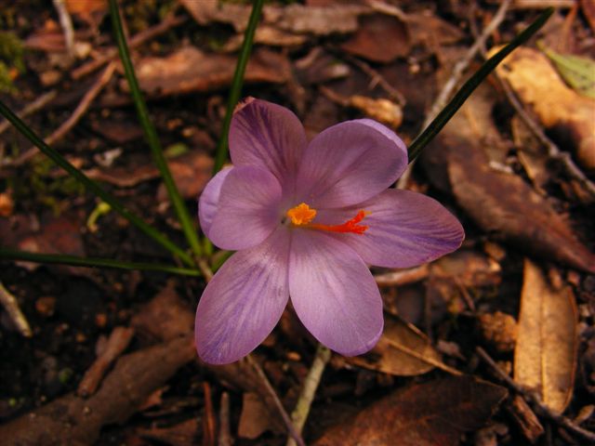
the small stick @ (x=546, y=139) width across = 2 mm
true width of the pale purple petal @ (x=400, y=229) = 12 mm
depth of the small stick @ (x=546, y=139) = 164 mm
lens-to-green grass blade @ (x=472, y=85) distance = 111 mm
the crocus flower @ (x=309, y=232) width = 47 mm
